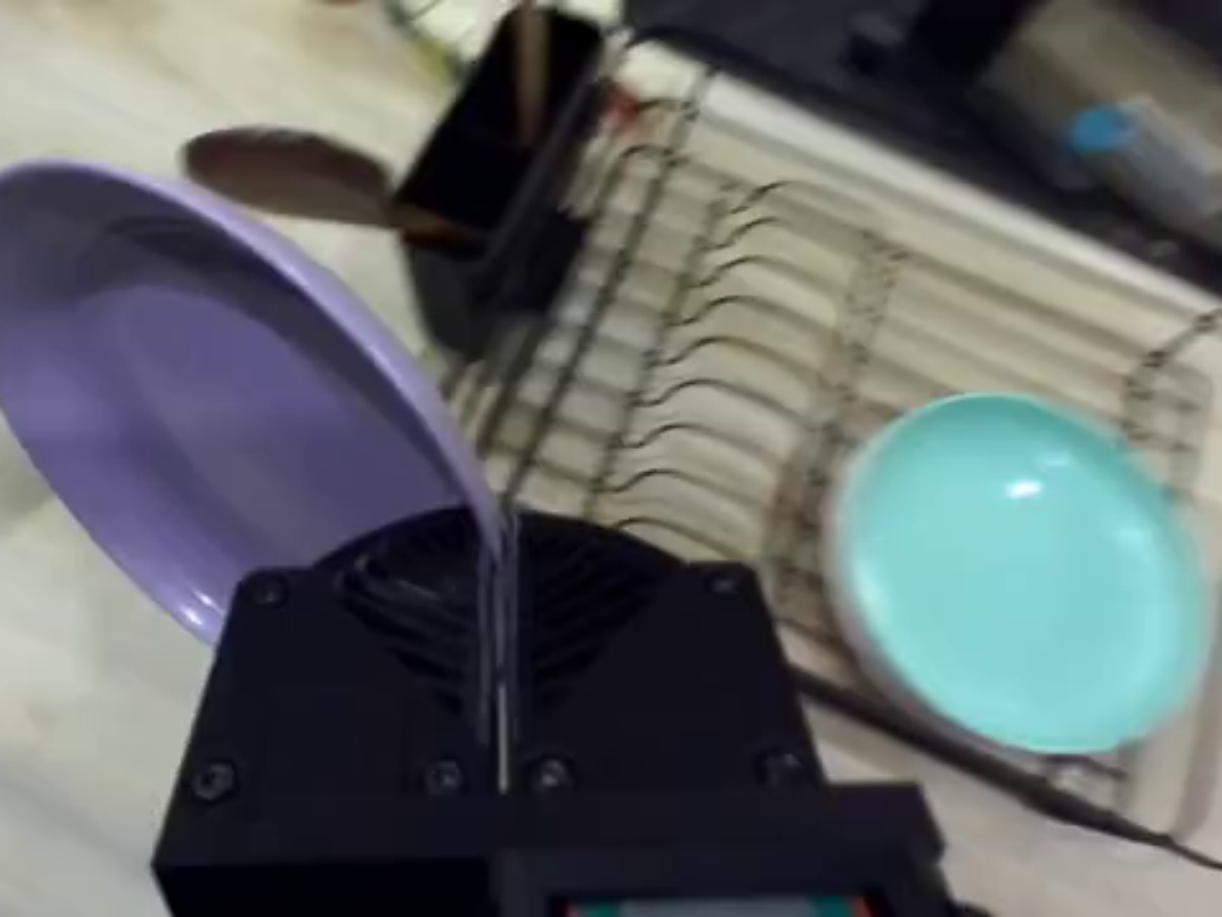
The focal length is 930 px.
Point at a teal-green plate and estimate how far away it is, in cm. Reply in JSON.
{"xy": [1032, 571], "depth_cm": 46.6}
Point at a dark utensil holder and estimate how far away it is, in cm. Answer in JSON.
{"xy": [490, 177], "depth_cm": 47.5}
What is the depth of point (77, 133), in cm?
57.1
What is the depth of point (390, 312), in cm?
54.1
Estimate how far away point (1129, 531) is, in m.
0.468
